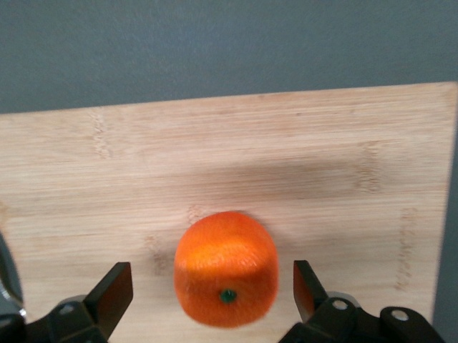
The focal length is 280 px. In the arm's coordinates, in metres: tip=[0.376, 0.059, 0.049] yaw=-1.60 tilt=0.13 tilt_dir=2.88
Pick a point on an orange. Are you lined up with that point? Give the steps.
Orange: at (226, 259)
Where the gripper would land: (213, 279)
Offset right in the image ≈ 0.008 m
Offset up in the image ≈ 0.017 m
Image right, in the arm's axes = (cos(yaw), sin(yaw)) = (cos(-1.60), sin(-1.60)) = (-0.029, -1.000)
Image up, in the arm's axes = (-sin(yaw), cos(yaw)) = (1.000, -0.029)
Move = offset right * image right + offset up * image up = 0.008 * (-0.029, -1.000) + 0.017 * (1.000, -0.029) = (0.017, -0.008) m
Goal = tip + move = (0.376, 0.059) + (0.017, -0.008) = (0.393, 0.051) m
Length of the move = sqrt(0.017^2 + (-0.008)^2) = 0.019 m
Lined up (within 0.02 m)? 0.019 < 0.02, so yes
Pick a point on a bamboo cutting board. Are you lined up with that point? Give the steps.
Bamboo cutting board: at (340, 171)
Where the gripper would land: (213, 279)
Offset right in the image ≈ 0.086 m
Offset up in the image ≈ 0.057 m
Image right, in the arm's axes = (cos(yaw), sin(yaw)) = (cos(-1.60), sin(-1.60)) = (-0.029, -1.000)
Image up, in the arm's axes = (-sin(yaw), cos(yaw)) = (1.000, -0.029)
Move = offset right * image right + offset up * image up = 0.086 * (-0.029, -1.000) + 0.057 * (1.000, -0.029) = (0.055, -0.088) m
Goal = tip + move = (0.376, 0.059) + (0.055, -0.088) = (0.431, -0.029) m
Length of the move = sqrt(0.055^2 + (-0.088)^2) = 0.104 m
Lined up (within 0.02 m)? 0.104 >= 0.02, so no
